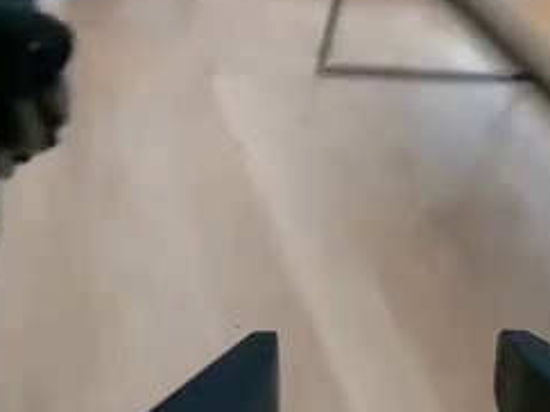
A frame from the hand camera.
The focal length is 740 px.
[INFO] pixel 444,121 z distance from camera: 571 millimetres
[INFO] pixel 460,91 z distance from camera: 617 millimetres
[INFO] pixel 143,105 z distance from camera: 506 millimetres
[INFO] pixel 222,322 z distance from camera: 360 millimetres
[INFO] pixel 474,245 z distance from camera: 449 millimetres
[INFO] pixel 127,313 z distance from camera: 355 millimetres
